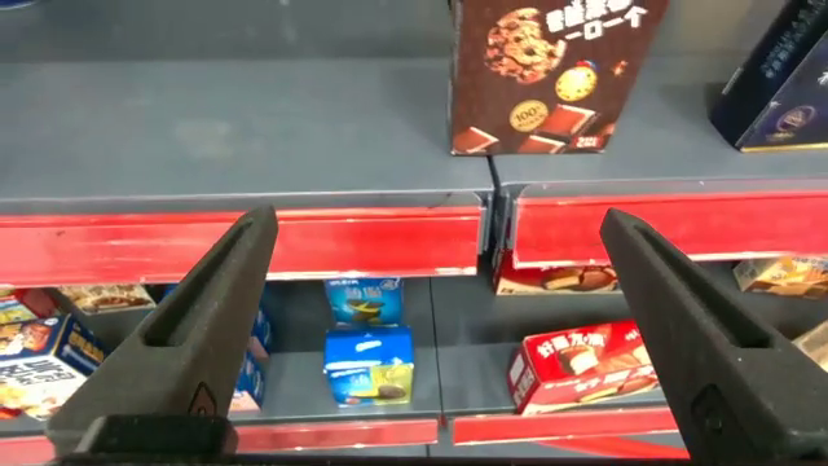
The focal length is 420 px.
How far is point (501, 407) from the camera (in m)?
0.54
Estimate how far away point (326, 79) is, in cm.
29.8
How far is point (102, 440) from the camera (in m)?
0.06
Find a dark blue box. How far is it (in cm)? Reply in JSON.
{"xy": [769, 117], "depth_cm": 22.8}
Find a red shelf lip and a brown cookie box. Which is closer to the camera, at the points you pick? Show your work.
Red shelf lip: at (383, 241), depth ≈ 22.7 cm
Brown cookie box: at (550, 53), depth ≈ 19.4 cm
Comparison: 19.4 < 22.7
Closer: brown cookie box
